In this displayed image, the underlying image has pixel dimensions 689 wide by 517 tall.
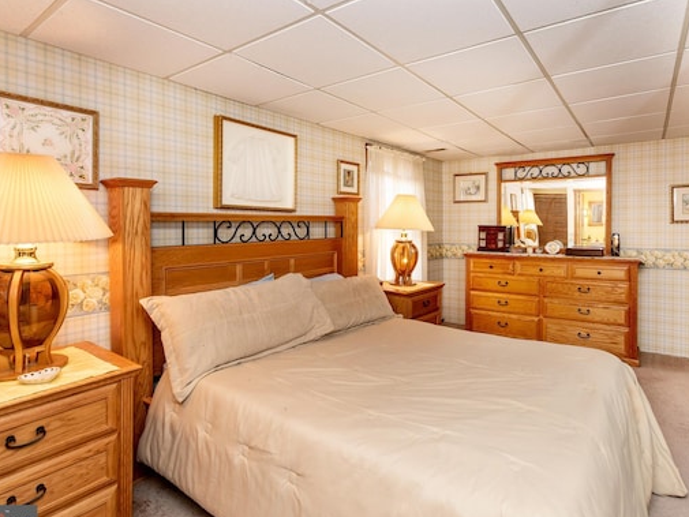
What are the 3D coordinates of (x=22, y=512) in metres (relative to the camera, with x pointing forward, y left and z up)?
(1.61, 1.14, -0.90)

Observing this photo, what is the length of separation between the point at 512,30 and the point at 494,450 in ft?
5.68

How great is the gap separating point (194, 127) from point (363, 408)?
6.75 feet

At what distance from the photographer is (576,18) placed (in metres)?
1.65

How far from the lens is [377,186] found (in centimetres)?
414

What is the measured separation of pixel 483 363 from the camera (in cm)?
207

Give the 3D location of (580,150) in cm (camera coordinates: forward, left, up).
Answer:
(439, -265, 121)

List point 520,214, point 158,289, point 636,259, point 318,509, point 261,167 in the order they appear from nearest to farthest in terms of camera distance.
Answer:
1. point 318,509
2. point 158,289
3. point 261,167
4. point 636,259
5. point 520,214

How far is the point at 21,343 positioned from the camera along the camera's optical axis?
5.85ft

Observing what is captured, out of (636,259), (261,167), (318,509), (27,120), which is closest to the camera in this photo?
(318,509)

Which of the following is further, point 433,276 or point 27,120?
point 433,276

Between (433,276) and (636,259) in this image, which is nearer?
(636,259)

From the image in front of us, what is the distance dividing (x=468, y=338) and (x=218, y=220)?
1785 millimetres

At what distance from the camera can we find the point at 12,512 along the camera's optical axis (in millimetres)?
1594

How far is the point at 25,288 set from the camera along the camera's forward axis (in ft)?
5.81

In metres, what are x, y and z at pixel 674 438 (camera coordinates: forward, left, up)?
(2.50, -2.10, -1.14)

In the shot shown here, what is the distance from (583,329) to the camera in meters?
3.96

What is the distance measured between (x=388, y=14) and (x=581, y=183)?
3.69 metres

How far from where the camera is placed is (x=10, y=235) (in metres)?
1.61

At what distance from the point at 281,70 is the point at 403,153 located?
231 centimetres

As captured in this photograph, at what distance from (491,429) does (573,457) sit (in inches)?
10.3

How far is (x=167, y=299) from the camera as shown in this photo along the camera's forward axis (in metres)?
2.19

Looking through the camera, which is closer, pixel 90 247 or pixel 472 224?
pixel 90 247
